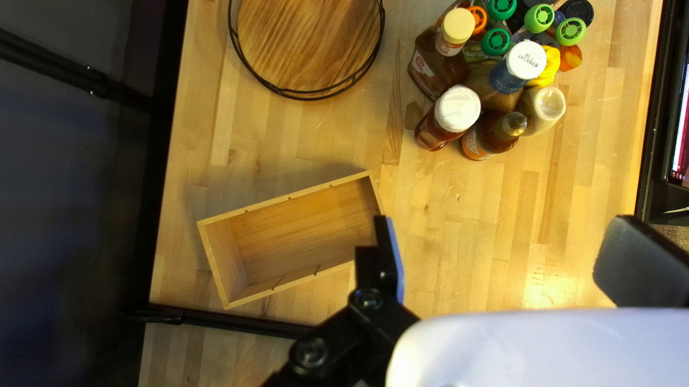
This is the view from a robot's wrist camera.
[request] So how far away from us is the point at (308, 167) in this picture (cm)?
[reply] About 62.1 cm.
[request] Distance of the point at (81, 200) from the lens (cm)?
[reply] Its depth is about 65.3 cm.
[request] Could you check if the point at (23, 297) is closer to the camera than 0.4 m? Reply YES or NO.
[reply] NO
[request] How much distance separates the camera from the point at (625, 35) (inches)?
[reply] The point at (625, 35) sits about 23.8 in away.
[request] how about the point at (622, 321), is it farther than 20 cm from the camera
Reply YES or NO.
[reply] NO
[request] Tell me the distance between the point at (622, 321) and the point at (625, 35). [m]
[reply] approx 0.719 m
